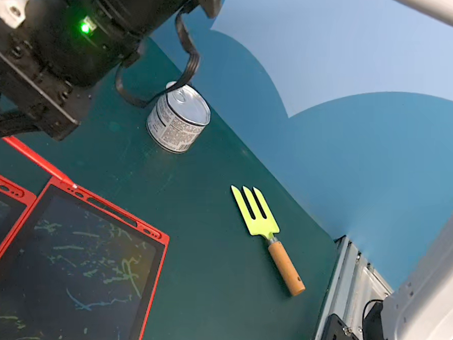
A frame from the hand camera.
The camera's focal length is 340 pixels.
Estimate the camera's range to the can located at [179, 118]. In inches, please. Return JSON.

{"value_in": 17.8}

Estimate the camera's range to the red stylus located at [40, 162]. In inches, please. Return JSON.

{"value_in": 13.9}

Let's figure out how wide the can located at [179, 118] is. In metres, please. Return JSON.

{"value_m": 0.069}

